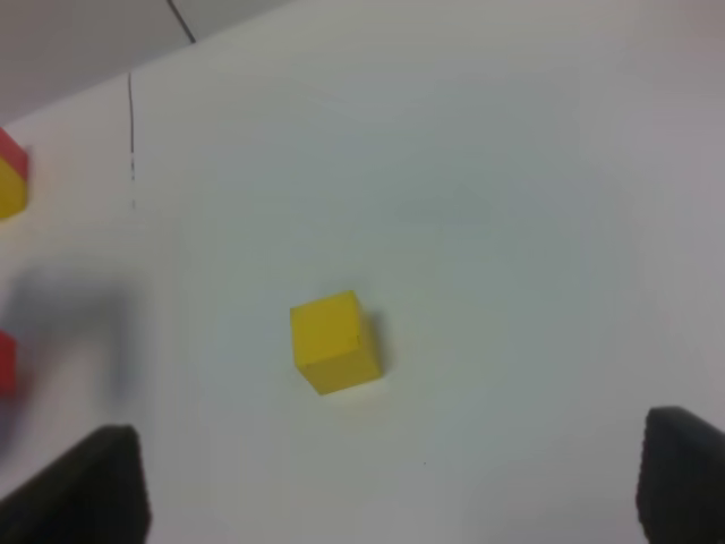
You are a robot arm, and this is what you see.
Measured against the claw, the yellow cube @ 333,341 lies left.
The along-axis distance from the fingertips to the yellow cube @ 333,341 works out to 0.246 m.
